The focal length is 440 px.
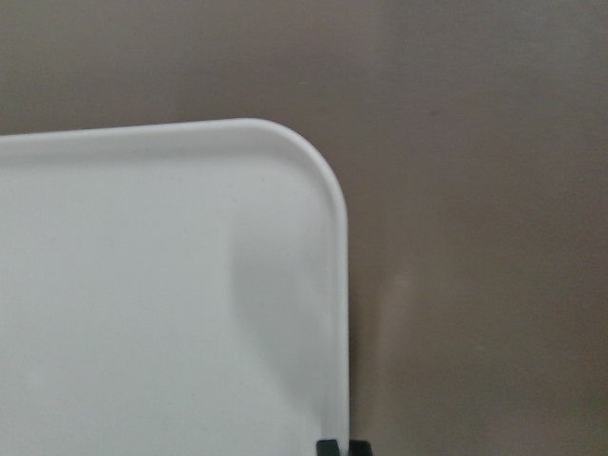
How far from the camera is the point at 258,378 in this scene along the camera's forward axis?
0.571 ft

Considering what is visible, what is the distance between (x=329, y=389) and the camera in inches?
6.66

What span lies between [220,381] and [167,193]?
0.08 meters

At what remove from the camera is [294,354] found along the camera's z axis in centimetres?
17.6

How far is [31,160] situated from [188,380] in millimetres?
122

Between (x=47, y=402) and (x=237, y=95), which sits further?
(x=237, y=95)

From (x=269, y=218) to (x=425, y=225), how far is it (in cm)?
9.9

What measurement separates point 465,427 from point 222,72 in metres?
0.25

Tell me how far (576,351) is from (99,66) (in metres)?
0.35

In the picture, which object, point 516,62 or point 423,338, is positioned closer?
point 516,62

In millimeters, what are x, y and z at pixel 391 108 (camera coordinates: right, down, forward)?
(47, -64, 239)

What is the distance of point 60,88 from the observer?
1.093ft

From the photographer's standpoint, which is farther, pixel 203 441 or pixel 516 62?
pixel 516 62

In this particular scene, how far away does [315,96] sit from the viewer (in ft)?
0.84

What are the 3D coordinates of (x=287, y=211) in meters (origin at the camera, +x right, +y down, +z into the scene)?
(-0.007, -0.006, 0.180)

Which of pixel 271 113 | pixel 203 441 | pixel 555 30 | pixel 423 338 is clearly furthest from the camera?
pixel 271 113

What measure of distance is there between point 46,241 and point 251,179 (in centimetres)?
9.9

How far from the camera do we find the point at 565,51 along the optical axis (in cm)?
20.6

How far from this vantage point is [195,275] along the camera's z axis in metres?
0.18

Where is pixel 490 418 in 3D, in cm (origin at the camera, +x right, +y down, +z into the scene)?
(9.7, 10.1, 23.0)

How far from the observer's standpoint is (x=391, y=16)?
0.773 feet

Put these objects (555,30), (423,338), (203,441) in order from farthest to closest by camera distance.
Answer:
1. (423,338)
2. (555,30)
3. (203,441)

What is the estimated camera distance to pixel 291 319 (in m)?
0.20
